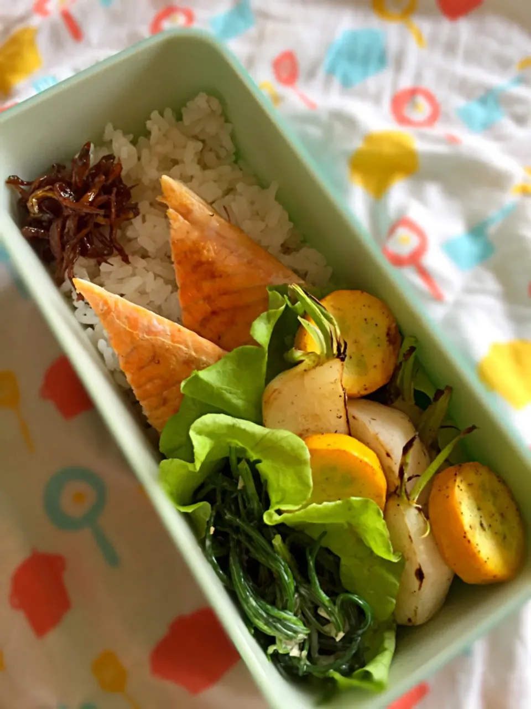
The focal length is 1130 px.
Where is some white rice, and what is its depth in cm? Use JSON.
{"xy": [151, 230], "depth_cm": 42.1}
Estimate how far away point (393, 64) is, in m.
0.47
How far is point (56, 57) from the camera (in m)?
0.46
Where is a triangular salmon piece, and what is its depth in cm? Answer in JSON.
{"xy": [217, 268], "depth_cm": 39.9}
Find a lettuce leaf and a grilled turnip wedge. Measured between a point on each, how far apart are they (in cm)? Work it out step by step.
Lettuce leaf: pixel (234, 378), depth ≈ 37.0 cm
Grilled turnip wedge: pixel (417, 544), depth ≈ 35.0 cm
Offset across the image ≈ 7.7 cm
Depth offset = 37.0 - 35.0 = 2.0 cm
Total distance = sqrt(offset across the image^2 + depth offset^2) = sqrt(7.7^2 + 2.0^2) = 8.0 cm
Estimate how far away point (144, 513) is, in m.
0.40
